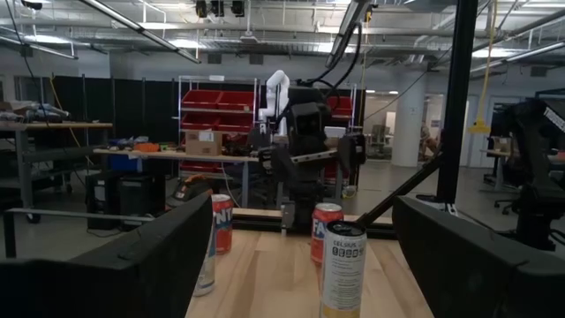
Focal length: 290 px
pixel (520, 200) depth estimate: 775 millimetres
pixel (346, 252) depth estimate: 370 millimetres
real distance pixel (502, 179) to pixel (174, 298): 6308 millimetres
pixel (170, 261) range from camera: 70 millimetres
distance camera to pixel (205, 45): 4807 millimetres
distant one of pixel (502, 179), pixel (363, 260): Pixel (502, 179)
pixel (174, 298) distance from lens: 74 millimetres
range pixel (363, 260) to pixel (520, 200): 668 millimetres
